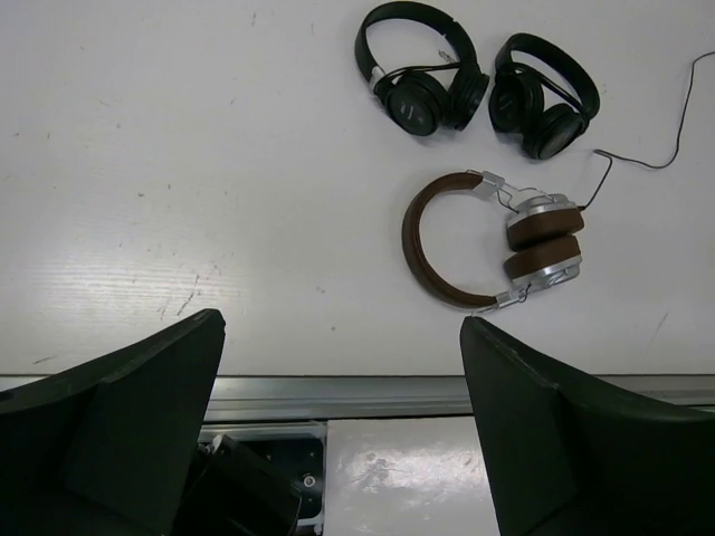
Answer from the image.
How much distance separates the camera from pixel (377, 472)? about 42.3 centimetres
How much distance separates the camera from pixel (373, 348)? about 44.9 centimetres
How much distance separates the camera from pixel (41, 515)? about 6.9 centimetres
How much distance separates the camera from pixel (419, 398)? about 45.7 centimetres
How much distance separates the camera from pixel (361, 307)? about 45.2 centimetres
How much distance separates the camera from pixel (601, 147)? about 60.5 centimetres
